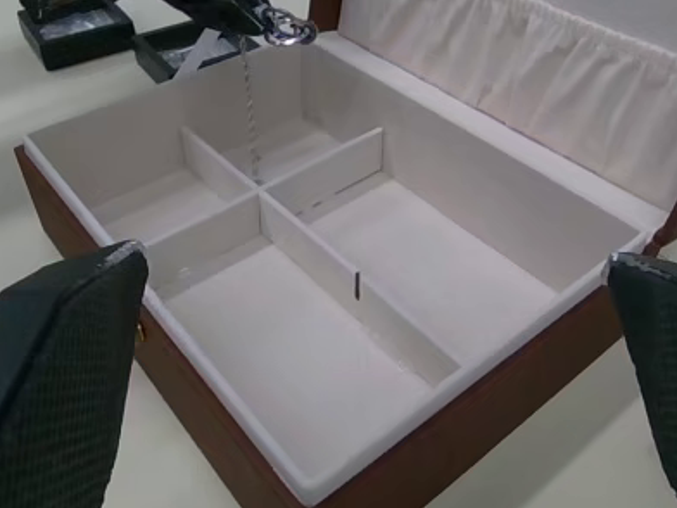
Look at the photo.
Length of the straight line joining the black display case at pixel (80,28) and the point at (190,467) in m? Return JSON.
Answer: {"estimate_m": 0.349}
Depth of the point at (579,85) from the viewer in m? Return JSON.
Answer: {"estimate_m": 0.278}
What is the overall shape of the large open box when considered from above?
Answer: Rectangular.
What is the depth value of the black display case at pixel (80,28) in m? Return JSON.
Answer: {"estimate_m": 0.467}
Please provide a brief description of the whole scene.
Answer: An open brown box with a white, divided interior stands on a pale surface, and its raised lid is lined with gathered white fabric. A silver strand hangs down into the box from above, and small black boxes are visible at the upper left. Dark textured gripper fingers appear at the left and right edges of the view.
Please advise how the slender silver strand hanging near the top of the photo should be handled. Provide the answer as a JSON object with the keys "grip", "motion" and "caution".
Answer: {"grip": "hold gently but securely near the top", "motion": "lower slowly and let it settle without swinging", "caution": "avoid snagging it on nearby edges or tangling it"}
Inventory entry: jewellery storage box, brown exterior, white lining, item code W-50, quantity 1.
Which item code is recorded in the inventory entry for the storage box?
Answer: W-50
